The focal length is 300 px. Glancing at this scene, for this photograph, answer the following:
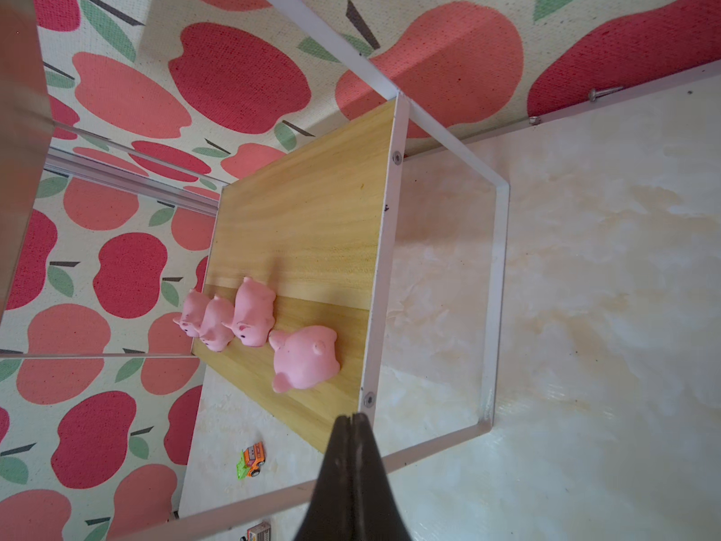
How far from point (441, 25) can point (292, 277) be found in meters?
0.214

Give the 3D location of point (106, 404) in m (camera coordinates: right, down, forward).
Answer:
(-0.568, 0.279, 0.666)

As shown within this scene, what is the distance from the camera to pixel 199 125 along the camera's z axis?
1.396 ft

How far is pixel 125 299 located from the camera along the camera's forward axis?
2.237ft

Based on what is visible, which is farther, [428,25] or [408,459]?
[428,25]

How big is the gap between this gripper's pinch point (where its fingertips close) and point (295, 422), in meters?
0.116

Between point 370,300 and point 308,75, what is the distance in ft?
0.820

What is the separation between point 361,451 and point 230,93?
0.393 metres

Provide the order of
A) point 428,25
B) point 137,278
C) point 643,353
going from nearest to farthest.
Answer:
1. point 643,353
2. point 428,25
3. point 137,278

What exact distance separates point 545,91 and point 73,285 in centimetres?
86.8

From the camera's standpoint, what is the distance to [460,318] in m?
0.302

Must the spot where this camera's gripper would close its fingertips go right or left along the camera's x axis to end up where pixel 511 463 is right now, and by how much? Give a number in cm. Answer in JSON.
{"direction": "right", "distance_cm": 12.5}

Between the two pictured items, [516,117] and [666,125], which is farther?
[516,117]

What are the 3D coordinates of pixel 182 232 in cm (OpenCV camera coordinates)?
(-46.3, -9.3, 76.2)

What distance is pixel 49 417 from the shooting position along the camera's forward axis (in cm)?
60.4

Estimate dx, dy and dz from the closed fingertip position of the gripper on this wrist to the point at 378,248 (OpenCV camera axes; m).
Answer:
(0.014, -0.058, 0.073)

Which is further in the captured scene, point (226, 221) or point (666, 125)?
point (226, 221)

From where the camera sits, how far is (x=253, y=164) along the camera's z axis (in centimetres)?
52.7

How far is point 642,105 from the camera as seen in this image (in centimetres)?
22.5

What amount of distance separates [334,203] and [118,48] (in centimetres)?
31.2

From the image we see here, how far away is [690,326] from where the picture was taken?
19.6 centimetres

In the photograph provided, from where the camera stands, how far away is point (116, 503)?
2.257 ft

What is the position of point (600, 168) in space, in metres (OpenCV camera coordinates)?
(0.185, -0.075, 0.238)

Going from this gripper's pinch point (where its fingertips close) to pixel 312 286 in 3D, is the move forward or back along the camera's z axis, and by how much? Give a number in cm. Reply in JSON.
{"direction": "forward", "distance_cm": 11.1}

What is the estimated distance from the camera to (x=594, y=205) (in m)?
0.238

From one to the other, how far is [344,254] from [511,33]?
0.672ft

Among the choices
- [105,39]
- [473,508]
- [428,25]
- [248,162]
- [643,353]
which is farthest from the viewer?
[248,162]
